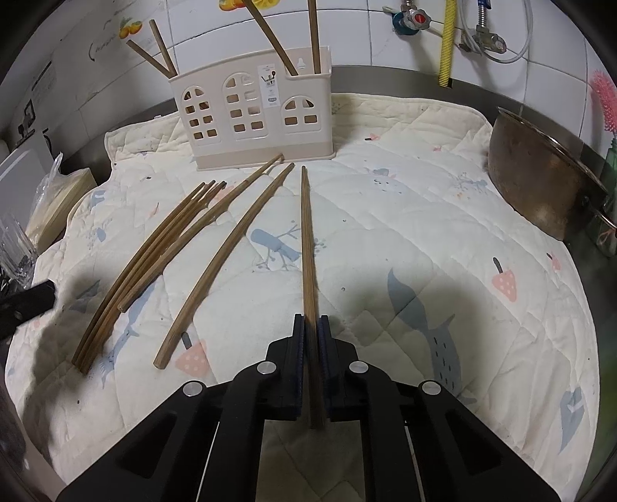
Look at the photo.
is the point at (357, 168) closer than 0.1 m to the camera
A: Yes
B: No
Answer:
B
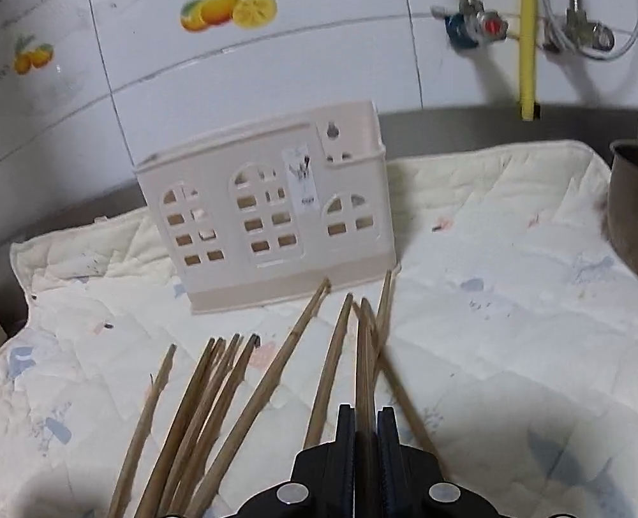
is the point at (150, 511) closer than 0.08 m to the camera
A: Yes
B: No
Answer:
B
